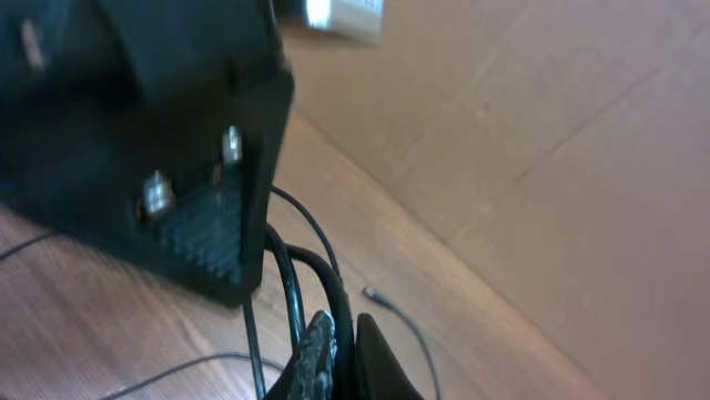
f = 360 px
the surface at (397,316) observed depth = 51.6 centimeters
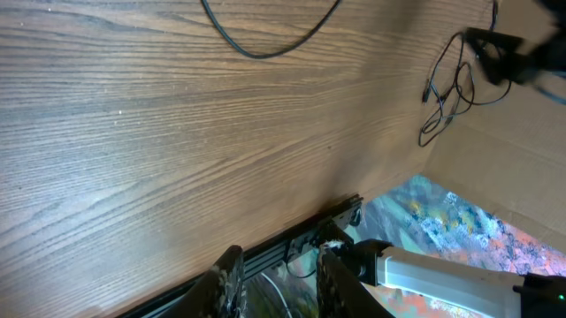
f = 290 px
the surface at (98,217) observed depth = 29.4 centimeters
